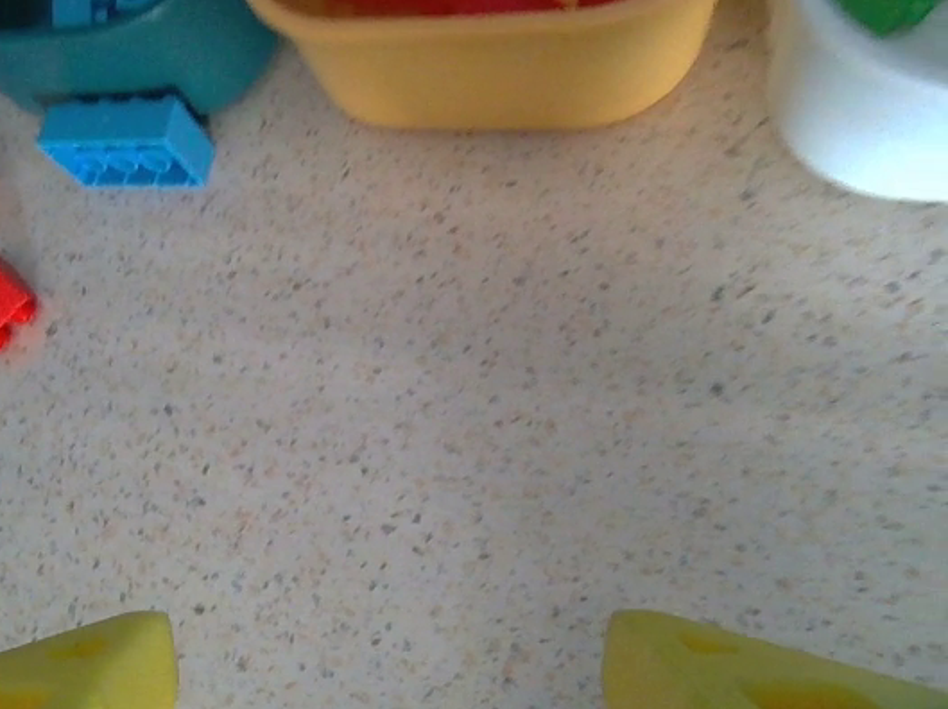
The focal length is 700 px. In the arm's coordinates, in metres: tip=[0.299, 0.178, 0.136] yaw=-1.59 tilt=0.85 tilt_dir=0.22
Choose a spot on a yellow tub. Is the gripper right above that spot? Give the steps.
Yellow tub: pixel (595, 65)
Where the gripper would land: (500, 646)
Error right in the image ≈ 0.046 m
Error up in the image ≈ 0.164 m
Image right, in the arm's axes = (cos(yaw), sin(yaw)) = (cos(-1.59), sin(-1.59)) = (-0.019, -1.000)
Image up, in the arm's axes = (-sin(yaw), cos(yaw)) = (1.000, -0.019)
Move = error right × image right + error up × image up = 0.046 × (-0.019, -1.000) + 0.164 × (1.000, -0.019) = (0.163, -0.049) m
Target = tip + move = (0.299, 0.178) + (0.163, -0.049) = (0.462, 0.129) m
Distance to move = √(0.163² + (-0.049)²) = 0.170 m
Lined up (within 0.02 m)? 0.170 ≥ 0.02, so no
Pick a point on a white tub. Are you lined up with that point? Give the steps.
White tub: pixel (859, 101)
Where the gripper would land: (500, 646)
Error right in the image ≈ 0.106 m
Error up in the image ≈ 0.128 m
Image right, in the arm's axes = (cos(yaw), sin(yaw)) = (cos(-1.59), sin(-1.59)) = (-0.019, -1.000)
Image up, in the arm's axes = (-sin(yaw), cos(yaw)) = (1.000, -0.019)
Move = error right × image right + error up × image up = 0.106 × (-0.019, -1.000) + 0.128 × (1.000, -0.019) = (0.126, -0.108) m
Target = tip + move = (0.299, 0.178) + (0.126, -0.108) = (0.425, 0.070) m
Distance to move = √(0.126² + (-0.108)²) = 0.166 m
Lined up (within 0.02 m)? 0.166 ≥ 0.02, so no
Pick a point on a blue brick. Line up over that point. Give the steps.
Blue brick: pixel (110, 142)
Where the gripper would land: (500, 646)
Error right in the image ≈ -0.135 m
Error up in the image ≈ 0.187 m
Image right, in the arm's axes = (cos(yaw), sin(yaw)) = (cos(-1.59), sin(-1.59)) = (-0.019, -1.000)
Image up, in the arm's axes = (-sin(yaw), cos(yaw)) = (1.000, -0.019)
Move = error right × image right + error up × image up = -0.135 × (-0.019, -1.000) + 0.187 × (1.000, -0.019) = (0.190, 0.131) m
Target = tip + move = (0.299, 0.178) + (0.190, 0.131) = (0.489, 0.309) m
Distance to move = √(0.190² + 0.131²) = 0.231 m
Already lined up (within 0.02 m)? 0.231 ≥ 0.02, so no
